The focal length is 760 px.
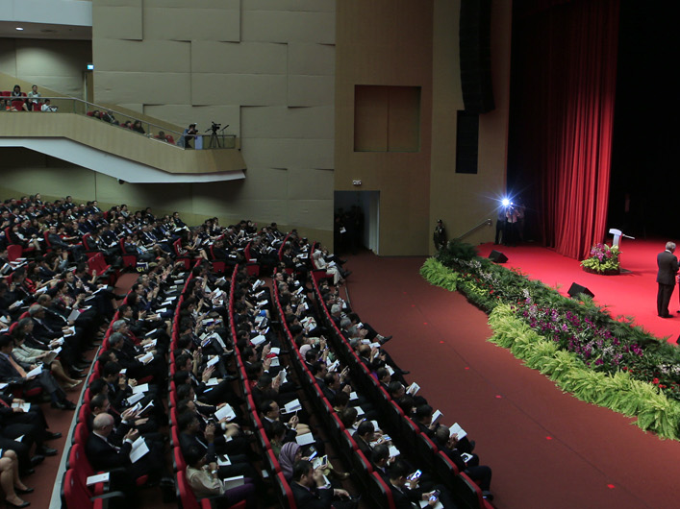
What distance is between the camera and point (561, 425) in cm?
849

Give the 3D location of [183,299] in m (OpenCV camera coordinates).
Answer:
(-2.32, 0.66, 11.40)

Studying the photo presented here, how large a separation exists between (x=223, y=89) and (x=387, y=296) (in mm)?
8796

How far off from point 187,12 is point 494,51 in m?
8.53

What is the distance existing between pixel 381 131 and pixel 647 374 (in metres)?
14.7

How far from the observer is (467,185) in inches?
840

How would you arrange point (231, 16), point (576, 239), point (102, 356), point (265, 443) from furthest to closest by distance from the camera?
point (231, 16) → point (576, 239) → point (102, 356) → point (265, 443)

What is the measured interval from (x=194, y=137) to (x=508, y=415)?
13453mm

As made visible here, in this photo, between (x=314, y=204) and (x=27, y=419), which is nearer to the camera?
(x=27, y=419)

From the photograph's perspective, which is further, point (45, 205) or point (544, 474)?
point (45, 205)

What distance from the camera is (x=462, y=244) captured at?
17.2 m

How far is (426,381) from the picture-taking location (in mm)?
10204

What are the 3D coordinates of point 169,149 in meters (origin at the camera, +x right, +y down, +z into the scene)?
(-4.36, -2.71, 19.76)

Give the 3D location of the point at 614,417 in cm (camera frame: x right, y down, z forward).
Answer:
(317, 188, 867)

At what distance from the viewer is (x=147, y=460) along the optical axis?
617 centimetres

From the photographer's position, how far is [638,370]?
8.95 m

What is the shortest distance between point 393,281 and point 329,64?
7.18 meters

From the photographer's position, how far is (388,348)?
12.1 m

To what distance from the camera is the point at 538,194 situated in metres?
20.7

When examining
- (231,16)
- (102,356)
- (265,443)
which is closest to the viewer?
(265,443)

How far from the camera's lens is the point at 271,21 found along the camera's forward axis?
21371 millimetres

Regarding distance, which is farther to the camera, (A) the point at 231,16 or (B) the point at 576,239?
(A) the point at 231,16

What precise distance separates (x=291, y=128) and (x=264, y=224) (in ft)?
9.52
